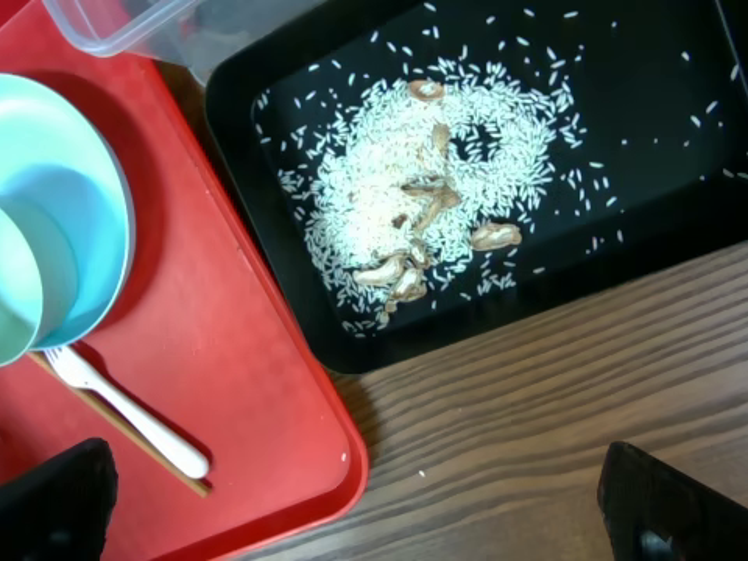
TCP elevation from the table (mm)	220
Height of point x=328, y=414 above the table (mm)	0
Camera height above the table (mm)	304
